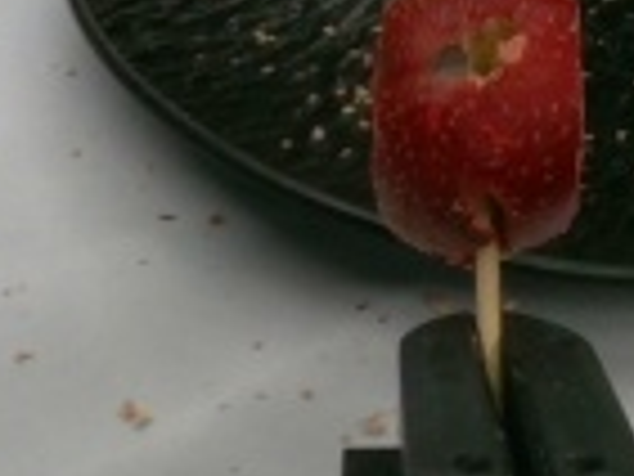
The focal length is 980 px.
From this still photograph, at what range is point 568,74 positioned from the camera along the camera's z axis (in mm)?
94

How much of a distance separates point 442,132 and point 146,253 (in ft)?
0.33

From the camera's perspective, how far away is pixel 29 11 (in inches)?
9.18

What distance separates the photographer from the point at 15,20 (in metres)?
0.23

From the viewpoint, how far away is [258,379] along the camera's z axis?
0.16 m

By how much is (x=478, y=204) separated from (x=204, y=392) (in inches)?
3.17

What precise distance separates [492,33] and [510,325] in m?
0.03

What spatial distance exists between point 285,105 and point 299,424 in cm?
6.4

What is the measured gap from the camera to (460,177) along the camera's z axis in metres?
0.09

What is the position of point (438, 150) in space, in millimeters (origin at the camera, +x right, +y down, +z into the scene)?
(12, -8, 93)

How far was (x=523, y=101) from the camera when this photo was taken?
0.09 meters

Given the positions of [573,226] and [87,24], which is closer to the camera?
[573,226]

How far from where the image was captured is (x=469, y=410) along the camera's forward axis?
85 millimetres

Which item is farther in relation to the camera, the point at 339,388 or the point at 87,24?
the point at 87,24

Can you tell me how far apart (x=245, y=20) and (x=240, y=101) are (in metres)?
0.04

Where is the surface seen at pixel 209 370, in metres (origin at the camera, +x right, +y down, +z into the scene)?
(-0.018, 0.022, 0.164)

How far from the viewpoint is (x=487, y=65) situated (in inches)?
3.66

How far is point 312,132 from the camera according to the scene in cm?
18.3

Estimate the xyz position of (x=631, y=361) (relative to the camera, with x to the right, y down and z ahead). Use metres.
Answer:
(0.057, 0.022, 0.171)

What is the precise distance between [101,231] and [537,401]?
117 millimetres
